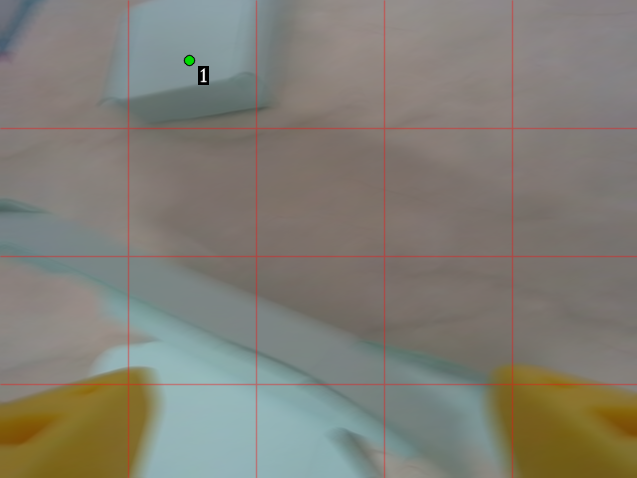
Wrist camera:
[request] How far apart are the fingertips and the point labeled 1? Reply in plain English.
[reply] The point labeled 1 is 0.314 m away.
